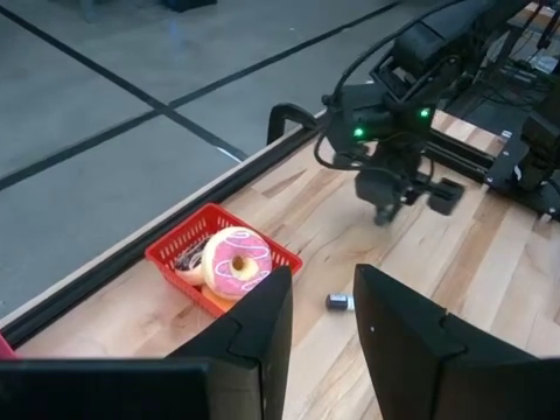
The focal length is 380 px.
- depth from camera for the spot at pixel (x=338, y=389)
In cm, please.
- About 40.5 cm
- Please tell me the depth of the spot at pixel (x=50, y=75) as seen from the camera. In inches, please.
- About 98.1 in
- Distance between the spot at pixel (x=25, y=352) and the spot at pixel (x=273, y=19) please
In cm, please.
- About 377.0 cm
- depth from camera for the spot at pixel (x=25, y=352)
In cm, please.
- About 40.8 cm
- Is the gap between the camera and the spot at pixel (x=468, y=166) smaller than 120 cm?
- Yep
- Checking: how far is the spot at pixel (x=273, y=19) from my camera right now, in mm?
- About 3612 mm
